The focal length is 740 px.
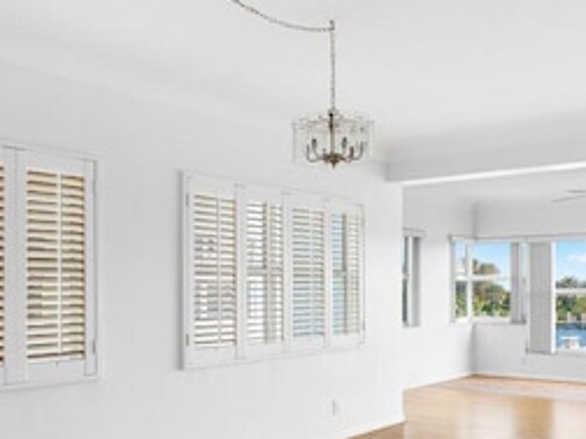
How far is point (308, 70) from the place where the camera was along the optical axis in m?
4.69

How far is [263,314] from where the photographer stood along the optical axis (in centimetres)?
554

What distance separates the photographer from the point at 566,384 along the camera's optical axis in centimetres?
965

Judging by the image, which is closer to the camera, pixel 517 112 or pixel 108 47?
pixel 108 47

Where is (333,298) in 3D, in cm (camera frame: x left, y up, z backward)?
(-35, -68, -619)

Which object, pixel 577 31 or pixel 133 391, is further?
pixel 133 391

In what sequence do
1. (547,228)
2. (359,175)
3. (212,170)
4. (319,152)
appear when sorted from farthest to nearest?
(547,228) → (359,175) → (212,170) → (319,152)

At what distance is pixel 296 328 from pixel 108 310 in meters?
1.74

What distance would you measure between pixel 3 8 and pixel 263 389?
3.10m

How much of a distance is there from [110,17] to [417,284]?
6649mm

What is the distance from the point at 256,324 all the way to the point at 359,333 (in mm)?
1333

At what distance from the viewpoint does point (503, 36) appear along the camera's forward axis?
3962mm

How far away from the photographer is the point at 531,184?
876cm

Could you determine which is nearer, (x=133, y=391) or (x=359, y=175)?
(x=133, y=391)

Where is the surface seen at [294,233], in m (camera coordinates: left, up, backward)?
(-0.02, -0.12, -5.86)

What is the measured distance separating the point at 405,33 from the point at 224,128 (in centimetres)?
182

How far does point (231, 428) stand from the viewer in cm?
527

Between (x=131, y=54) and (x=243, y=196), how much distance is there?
1.36 metres

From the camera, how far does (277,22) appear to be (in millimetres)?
3881

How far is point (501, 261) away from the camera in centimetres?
1088

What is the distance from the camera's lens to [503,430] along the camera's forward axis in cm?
653

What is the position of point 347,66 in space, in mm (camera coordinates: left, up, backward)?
(-344, 915, -4572)

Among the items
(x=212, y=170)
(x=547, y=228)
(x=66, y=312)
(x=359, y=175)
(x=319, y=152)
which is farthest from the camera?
(x=547, y=228)
